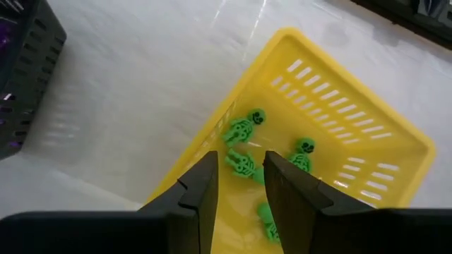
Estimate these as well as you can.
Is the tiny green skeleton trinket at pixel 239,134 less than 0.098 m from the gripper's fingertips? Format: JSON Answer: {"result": true}
